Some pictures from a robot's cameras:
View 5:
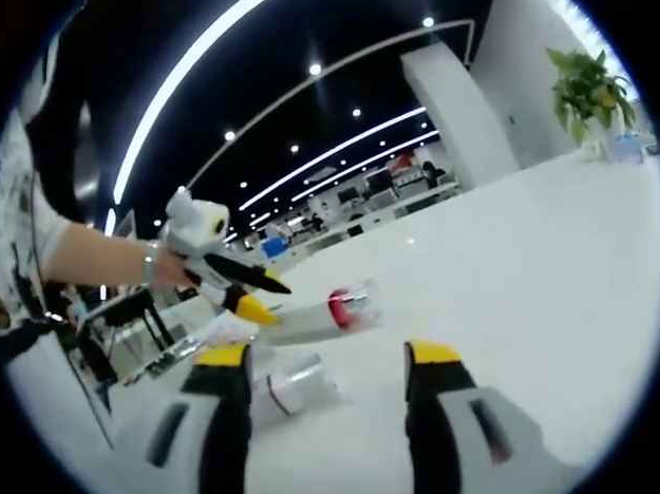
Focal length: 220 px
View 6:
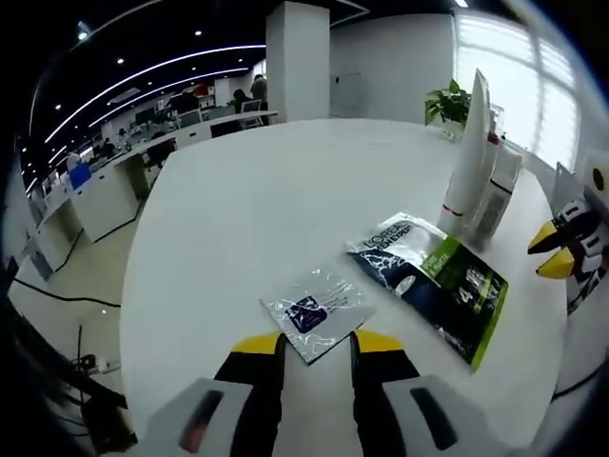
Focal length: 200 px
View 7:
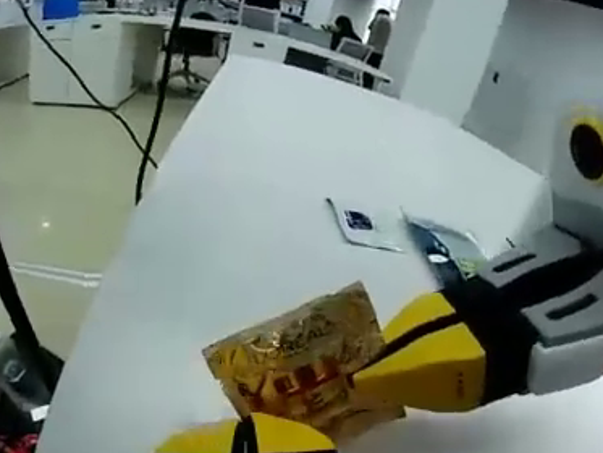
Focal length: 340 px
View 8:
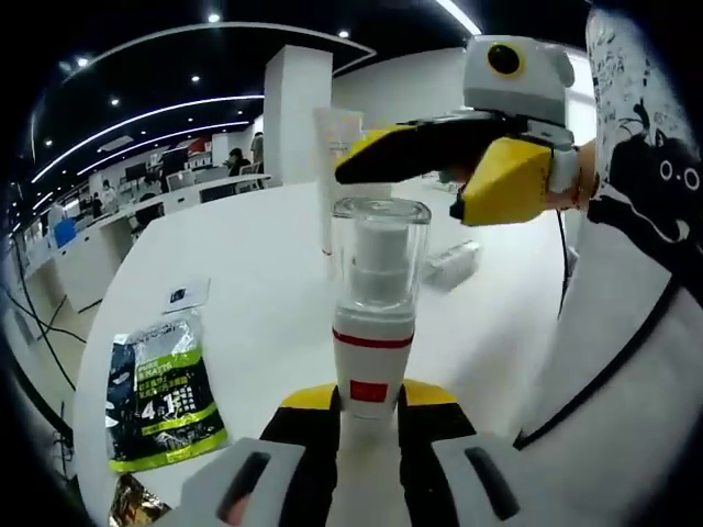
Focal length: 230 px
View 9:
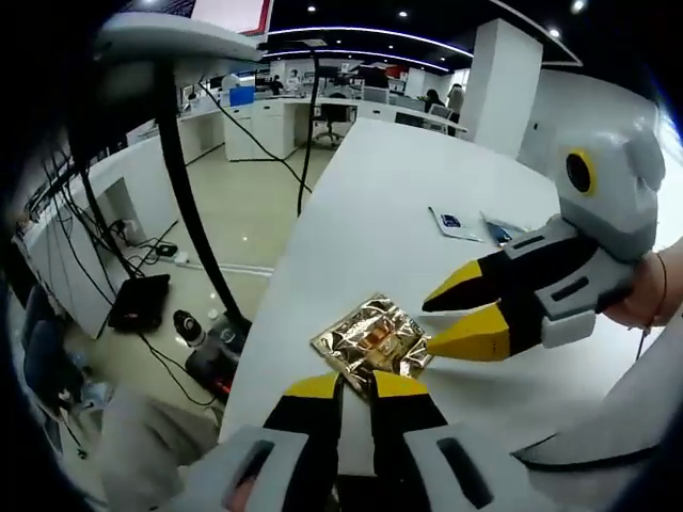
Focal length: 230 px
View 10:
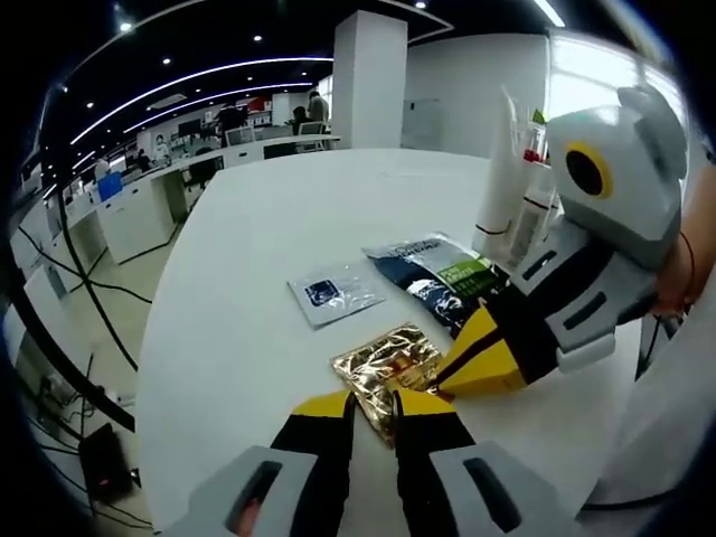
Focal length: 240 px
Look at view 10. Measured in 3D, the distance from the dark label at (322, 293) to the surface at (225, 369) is 9 centimetres.
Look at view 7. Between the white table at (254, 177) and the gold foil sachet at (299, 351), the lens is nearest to the gold foil sachet.
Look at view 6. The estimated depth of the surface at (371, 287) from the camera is 15 centimetres.
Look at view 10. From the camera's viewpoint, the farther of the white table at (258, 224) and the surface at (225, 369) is the white table at (258, 224).
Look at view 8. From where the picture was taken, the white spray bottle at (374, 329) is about 7 centimetres away.
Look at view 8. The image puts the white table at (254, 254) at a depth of 32 centimetres.
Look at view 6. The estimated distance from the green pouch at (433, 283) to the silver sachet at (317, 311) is 10 centimetres.
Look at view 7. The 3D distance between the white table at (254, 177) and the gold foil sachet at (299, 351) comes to 20 centimetres.
